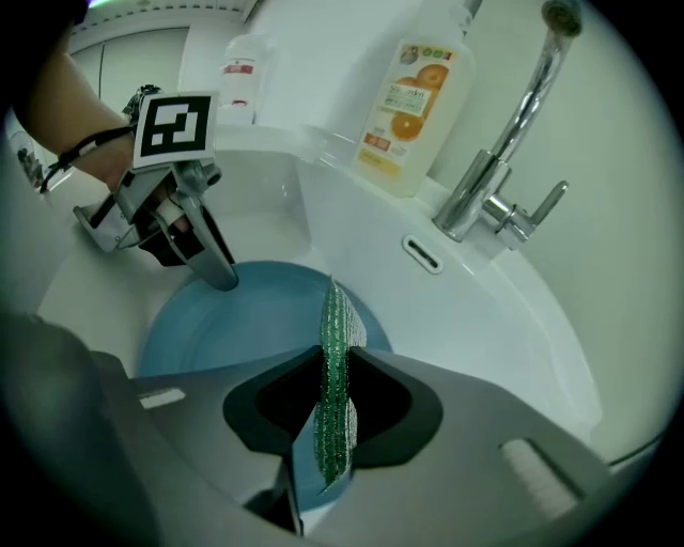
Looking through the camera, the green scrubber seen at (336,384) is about 94 millimeters away.
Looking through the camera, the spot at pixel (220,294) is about 155 millimeters away.
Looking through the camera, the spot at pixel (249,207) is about 256 millimeters away.
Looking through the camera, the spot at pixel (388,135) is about 158 millimeters away.
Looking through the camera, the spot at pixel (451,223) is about 169 millimeters away.
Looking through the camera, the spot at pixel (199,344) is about 133 millimeters away.
